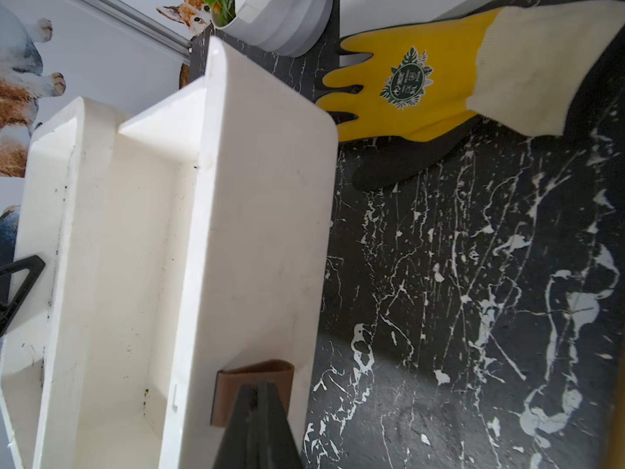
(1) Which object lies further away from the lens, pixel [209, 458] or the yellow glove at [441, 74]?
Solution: yellow glove at [441, 74]
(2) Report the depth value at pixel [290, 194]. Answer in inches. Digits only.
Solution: 4.6
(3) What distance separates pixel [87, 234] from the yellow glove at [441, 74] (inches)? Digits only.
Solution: 11.4
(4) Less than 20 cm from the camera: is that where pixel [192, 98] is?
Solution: yep
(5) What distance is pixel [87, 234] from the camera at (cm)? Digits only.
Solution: 16.6
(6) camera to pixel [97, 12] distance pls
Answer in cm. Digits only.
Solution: 56.7
